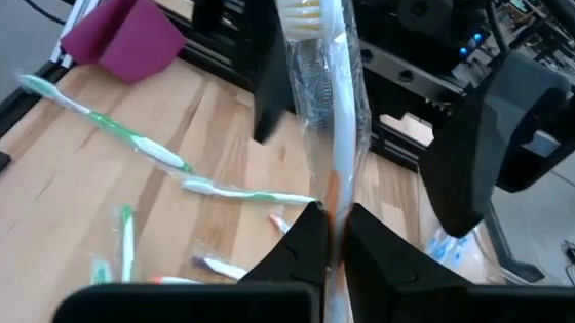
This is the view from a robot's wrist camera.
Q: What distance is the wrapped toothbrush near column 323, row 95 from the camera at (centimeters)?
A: 10 cm
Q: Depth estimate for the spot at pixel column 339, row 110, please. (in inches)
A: 4 in
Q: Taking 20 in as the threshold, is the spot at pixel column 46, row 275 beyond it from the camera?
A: No
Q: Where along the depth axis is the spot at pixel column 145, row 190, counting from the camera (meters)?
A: 0.35 m
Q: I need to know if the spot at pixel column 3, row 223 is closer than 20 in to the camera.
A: Yes
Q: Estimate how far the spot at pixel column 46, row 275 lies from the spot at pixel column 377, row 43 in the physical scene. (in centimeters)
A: 29 cm
